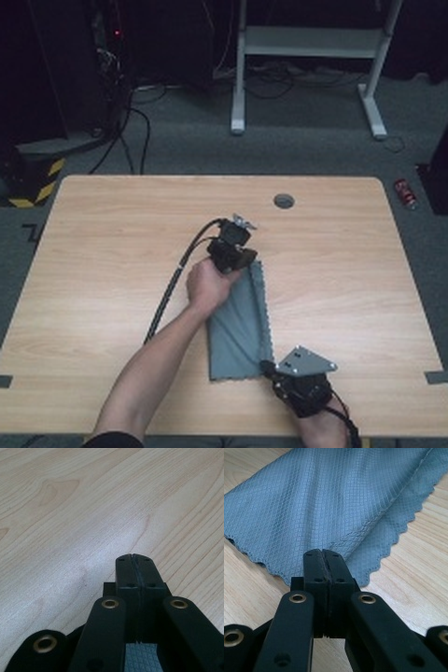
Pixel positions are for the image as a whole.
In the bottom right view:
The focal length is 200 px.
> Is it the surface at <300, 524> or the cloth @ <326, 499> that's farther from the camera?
the cloth @ <326, 499>
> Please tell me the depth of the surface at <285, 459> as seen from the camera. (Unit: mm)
169 mm
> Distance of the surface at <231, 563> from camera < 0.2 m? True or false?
true
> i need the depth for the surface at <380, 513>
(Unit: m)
0.153 m
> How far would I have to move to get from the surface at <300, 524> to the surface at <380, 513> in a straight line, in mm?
60 mm
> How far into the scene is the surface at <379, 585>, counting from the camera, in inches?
5.0 in
